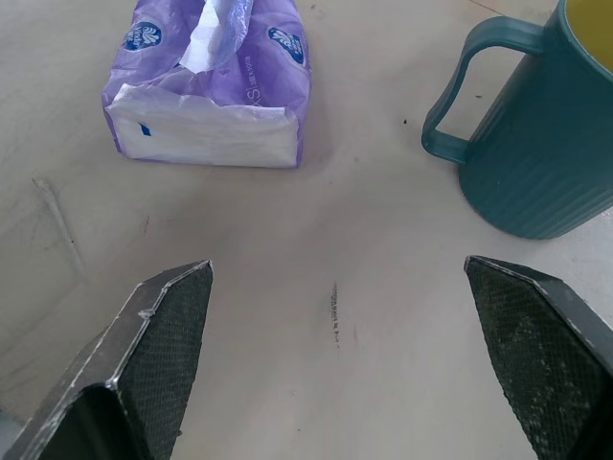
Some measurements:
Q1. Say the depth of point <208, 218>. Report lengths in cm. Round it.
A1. ~19 centimetres.

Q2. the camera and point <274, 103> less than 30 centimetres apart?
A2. Yes.

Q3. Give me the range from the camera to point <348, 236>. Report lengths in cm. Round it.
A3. ~19 centimetres.

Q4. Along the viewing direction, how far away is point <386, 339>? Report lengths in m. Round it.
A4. ~0.16 metres.

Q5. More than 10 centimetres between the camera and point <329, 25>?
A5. Yes.

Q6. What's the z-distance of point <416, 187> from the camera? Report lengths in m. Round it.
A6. ~0.20 metres.

